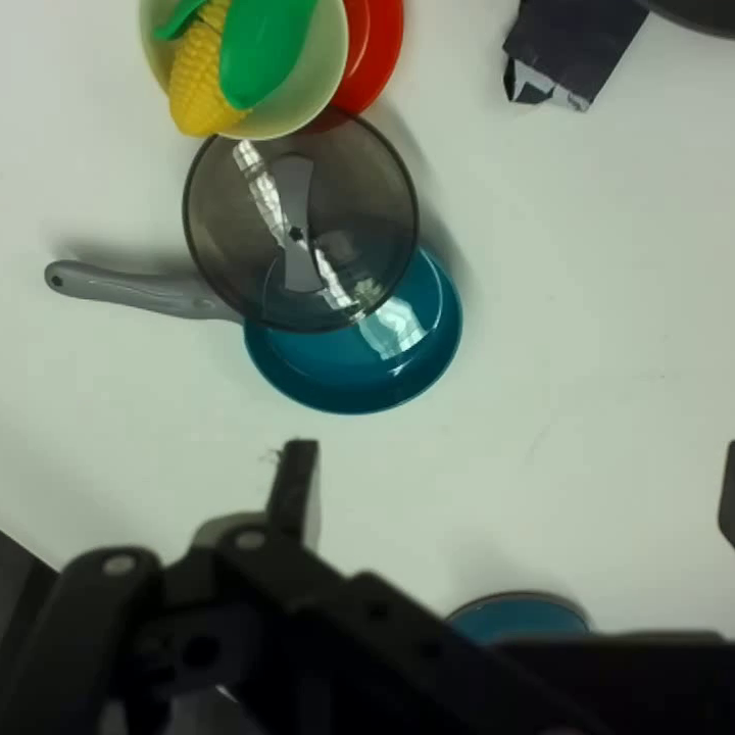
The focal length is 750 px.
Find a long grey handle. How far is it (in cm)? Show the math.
Pixel: (137, 289)
Endpoints: (45, 279), (221, 300)
Size in pixels = √((221 − 45)² + (300 − 279)²) = 177 px
Physical size ≈ 8.9 cm
Distance = focal length × physical size / size in pixels = 750 × 8.9 / 177 = 37.7 cm
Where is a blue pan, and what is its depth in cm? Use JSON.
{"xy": [351, 382], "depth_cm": 44.3}
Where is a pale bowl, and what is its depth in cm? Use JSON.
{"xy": [331, 62], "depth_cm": 30.2}
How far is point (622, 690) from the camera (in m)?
0.087
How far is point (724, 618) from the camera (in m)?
0.614
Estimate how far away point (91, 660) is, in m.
0.089
